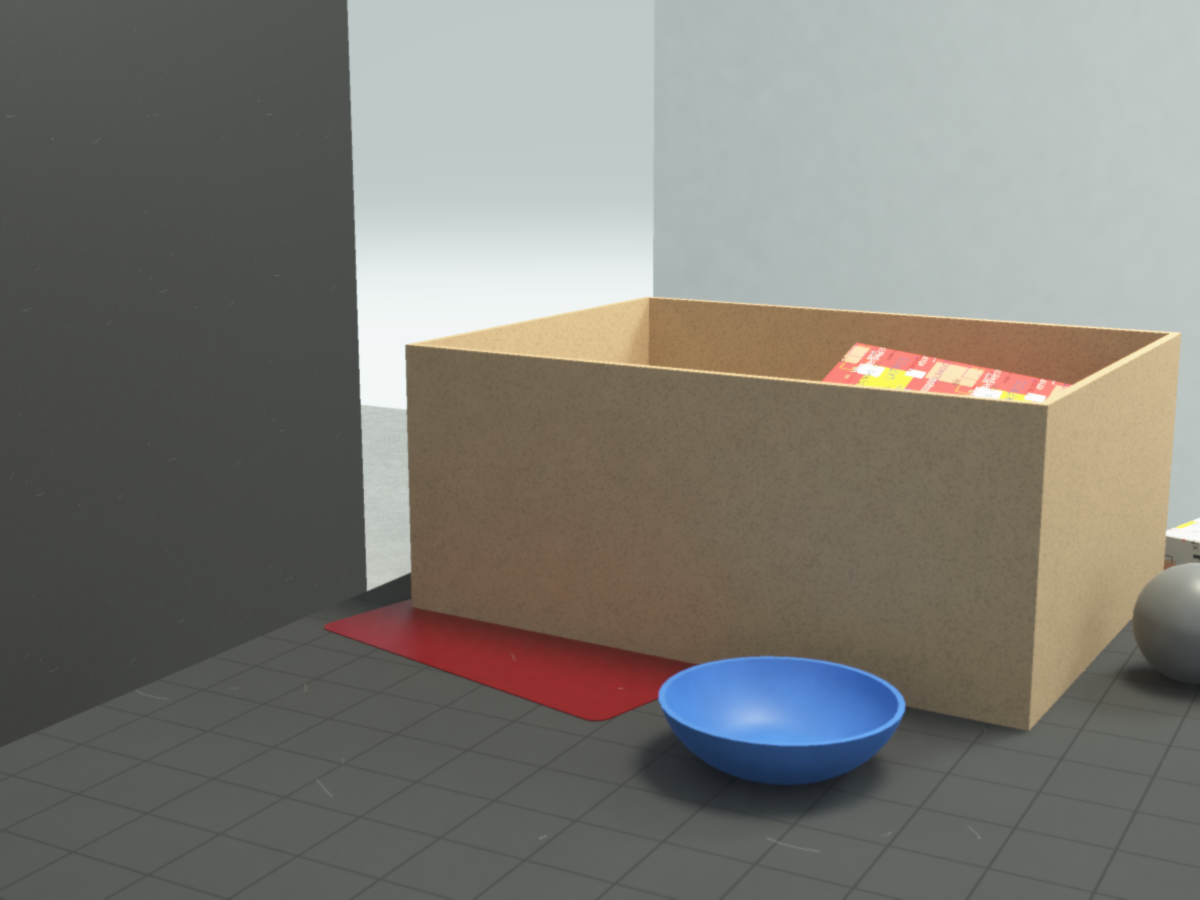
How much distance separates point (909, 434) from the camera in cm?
82.1

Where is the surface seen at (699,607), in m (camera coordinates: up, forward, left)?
(-0.090, 0.907, -0.057)

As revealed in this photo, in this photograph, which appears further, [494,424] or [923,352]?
[923,352]

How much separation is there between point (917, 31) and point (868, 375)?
13.526 ft

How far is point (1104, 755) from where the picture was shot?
78.7 centimetres

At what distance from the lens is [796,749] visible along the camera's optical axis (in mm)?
715

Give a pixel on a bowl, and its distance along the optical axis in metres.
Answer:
[781,716], 0.815 metres

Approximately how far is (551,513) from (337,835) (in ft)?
0.966

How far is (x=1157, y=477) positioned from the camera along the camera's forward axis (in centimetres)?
101.6

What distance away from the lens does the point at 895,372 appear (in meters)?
1.023

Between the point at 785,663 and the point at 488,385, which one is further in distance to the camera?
the point at 488,385

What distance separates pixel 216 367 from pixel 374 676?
561 millimetres

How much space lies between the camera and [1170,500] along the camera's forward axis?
4.231 m

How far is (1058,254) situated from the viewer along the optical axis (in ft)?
14.690

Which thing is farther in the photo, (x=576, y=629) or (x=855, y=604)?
(x=576, y=629)

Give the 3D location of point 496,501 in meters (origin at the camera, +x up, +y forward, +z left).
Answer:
(-0.031, 0.970, 0.063)

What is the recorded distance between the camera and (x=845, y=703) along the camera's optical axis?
2.646ft

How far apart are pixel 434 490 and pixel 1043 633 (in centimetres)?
38.1
